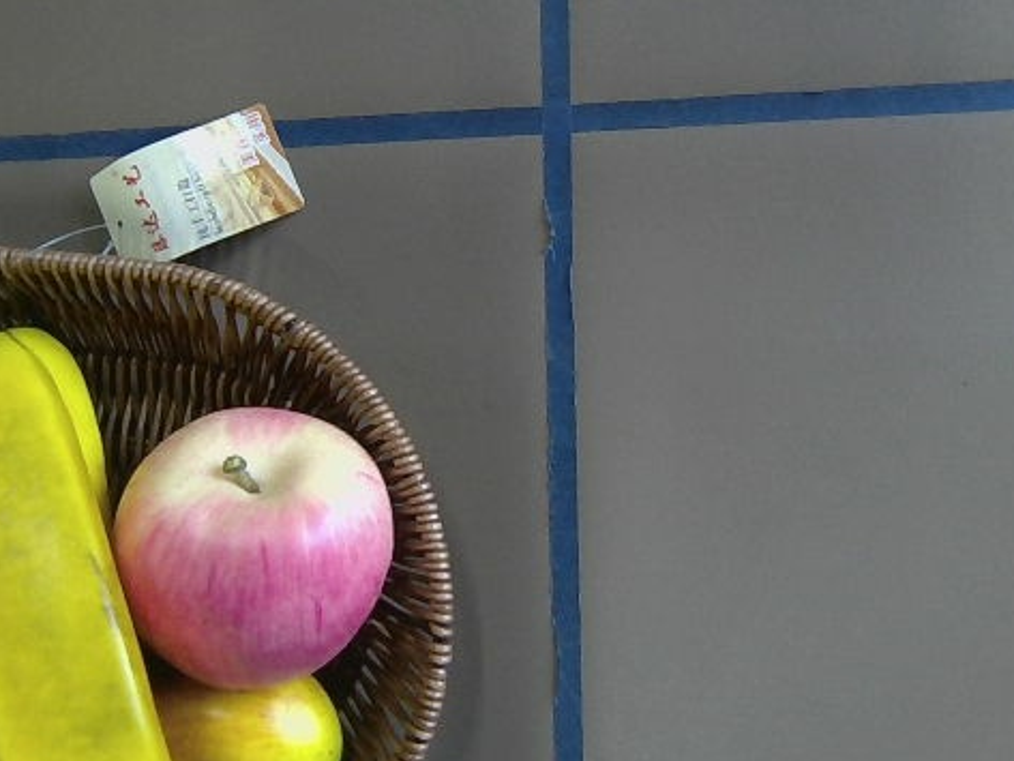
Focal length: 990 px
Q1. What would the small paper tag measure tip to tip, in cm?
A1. Roughly 7.2 centimetres.

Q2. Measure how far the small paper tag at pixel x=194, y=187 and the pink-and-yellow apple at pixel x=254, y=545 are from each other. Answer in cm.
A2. Roughly 14.8 centimetres.

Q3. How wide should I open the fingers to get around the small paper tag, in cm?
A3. Roughly 4.2 centimetres.

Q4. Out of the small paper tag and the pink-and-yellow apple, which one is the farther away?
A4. The small paper tag.

